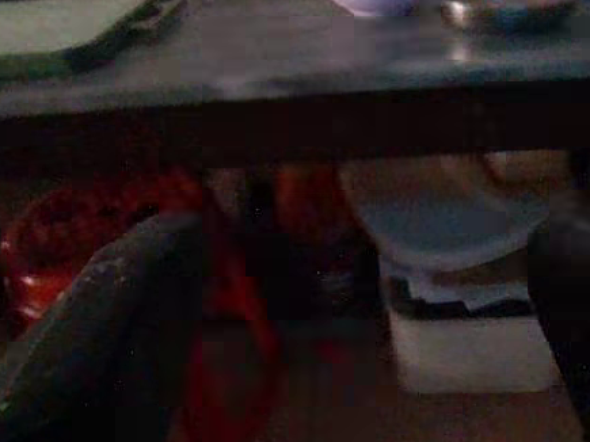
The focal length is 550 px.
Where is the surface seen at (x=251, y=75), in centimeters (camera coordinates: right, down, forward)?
(-3.3, -11.1, 42.3)

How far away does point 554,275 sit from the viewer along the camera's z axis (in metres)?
0.089

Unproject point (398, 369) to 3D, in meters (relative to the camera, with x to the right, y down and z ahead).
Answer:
(0.184, 0.266, 0.976)

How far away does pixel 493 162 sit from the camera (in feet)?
3.231

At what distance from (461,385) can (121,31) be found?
0.786 m

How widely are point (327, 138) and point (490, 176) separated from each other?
0.616m

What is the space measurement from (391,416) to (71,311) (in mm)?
944

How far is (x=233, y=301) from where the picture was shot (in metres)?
0.973

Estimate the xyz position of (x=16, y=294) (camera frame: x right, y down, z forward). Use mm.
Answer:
(-370, 99, 760)

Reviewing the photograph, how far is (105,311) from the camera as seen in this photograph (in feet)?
0.221

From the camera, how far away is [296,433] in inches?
36.99

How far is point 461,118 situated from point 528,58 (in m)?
0.066

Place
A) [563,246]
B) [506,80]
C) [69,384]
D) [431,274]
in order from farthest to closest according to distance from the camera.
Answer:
[431,274] → [506,80] → [563,246] → [69,384]

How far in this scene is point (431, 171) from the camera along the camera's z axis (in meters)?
1.003

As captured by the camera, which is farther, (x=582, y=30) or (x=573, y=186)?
(x=573, y=186)

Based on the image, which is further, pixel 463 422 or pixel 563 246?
pixel 463 422

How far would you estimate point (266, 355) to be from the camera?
106.2cm

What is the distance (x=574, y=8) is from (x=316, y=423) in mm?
760

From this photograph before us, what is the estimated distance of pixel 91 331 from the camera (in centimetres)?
6.5

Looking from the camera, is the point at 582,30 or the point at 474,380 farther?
the point at 474,380

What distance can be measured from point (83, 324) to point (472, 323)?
2.846 feet

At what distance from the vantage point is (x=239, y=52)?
46.8 centimetres

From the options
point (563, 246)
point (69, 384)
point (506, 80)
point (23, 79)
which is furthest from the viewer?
point (23, 79)
